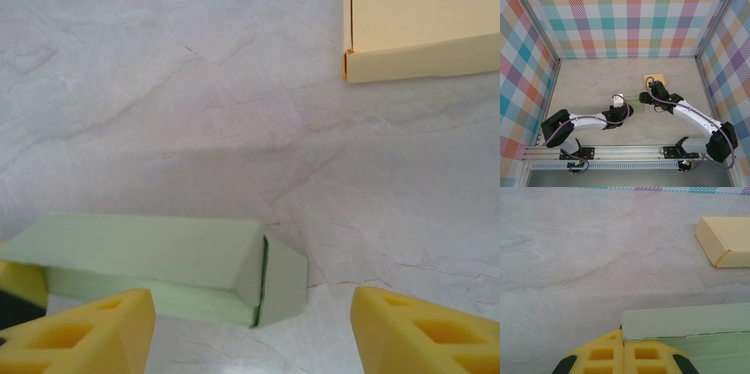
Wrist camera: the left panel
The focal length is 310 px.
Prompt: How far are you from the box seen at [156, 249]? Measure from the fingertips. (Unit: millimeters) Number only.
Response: 65

